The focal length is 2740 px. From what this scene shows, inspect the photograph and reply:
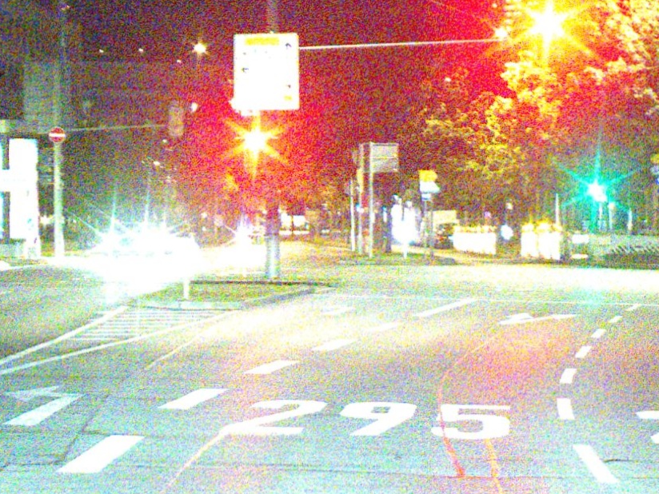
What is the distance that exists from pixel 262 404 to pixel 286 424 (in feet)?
7.98

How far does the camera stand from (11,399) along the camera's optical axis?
906 inches

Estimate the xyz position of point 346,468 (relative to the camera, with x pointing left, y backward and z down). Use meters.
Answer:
(-0.11, -17.59, 1.41)

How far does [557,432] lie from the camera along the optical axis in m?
21.0

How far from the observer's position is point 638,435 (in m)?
21.1

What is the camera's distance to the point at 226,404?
77.4 feet

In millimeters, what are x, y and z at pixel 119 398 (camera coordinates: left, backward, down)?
(1812, -23567, 1299)

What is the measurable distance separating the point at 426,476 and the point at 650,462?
2.07 m

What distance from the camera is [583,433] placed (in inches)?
830

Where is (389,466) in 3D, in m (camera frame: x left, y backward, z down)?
(-0.39, -17.84, 1.42)

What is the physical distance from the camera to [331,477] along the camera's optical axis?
16.9 m

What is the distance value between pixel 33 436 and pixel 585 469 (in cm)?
405

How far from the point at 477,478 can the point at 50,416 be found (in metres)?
4.99

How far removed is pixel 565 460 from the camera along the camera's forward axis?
60.8 ft

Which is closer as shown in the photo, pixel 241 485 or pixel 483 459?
pixel 241 485

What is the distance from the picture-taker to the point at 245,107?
63551 mm

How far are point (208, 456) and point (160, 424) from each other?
2473 mm

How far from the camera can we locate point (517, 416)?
2277 cm

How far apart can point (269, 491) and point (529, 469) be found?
105 inches
